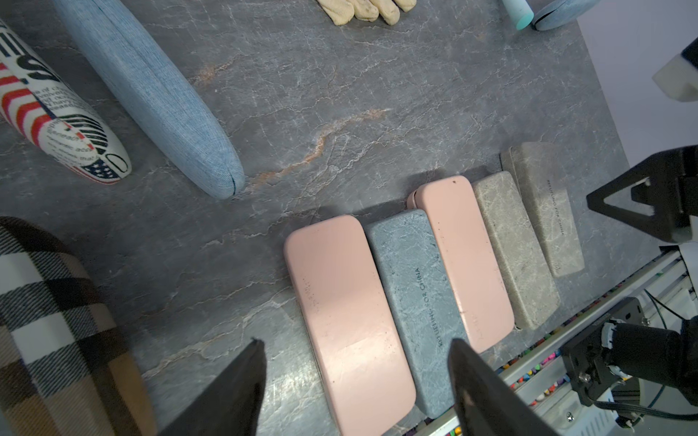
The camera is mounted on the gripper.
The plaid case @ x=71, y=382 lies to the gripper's left.
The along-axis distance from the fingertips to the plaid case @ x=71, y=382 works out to 7mm.
